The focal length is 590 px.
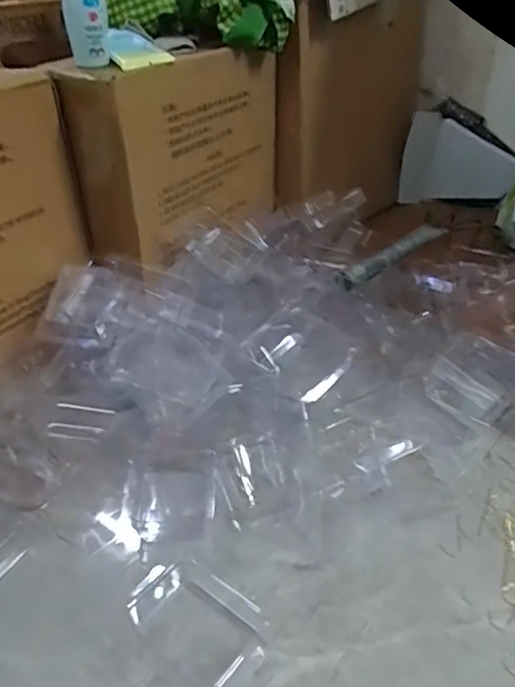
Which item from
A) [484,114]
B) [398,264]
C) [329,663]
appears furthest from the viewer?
[484,114]

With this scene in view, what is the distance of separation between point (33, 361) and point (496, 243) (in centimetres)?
65.2

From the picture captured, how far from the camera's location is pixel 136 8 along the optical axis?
2.048ft

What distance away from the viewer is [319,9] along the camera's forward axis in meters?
0.696

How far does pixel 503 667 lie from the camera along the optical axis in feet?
1.172

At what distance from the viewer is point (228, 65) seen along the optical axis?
658 millimetres

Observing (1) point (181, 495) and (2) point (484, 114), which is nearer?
(1) point (181, 495)

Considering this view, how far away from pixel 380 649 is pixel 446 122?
2.764ft

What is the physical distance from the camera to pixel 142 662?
1.195 ft

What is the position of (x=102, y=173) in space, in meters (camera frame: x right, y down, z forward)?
(-0.154, -0.169, 0.581)

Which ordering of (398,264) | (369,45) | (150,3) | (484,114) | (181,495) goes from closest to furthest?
(181,495), (150,3), (398,264), (369,45), (484,114)

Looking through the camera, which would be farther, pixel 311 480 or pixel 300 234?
pixel 300 234

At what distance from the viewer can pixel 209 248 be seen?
0.652 meters

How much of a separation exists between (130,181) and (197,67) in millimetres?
149

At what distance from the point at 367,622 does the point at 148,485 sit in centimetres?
19.6

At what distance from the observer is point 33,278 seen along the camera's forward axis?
587 mm

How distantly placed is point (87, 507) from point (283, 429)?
6.86 inches

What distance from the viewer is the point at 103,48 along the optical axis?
1.840 ft

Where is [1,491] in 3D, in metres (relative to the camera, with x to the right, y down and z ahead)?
(-0.206, 0.119, 0.475)

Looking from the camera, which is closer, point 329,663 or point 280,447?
point 329,663

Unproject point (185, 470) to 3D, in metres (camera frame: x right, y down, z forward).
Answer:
(-0.060, 0.106, 0.493)

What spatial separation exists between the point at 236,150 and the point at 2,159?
0.937ft

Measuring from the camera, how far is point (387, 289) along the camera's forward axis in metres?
0.689
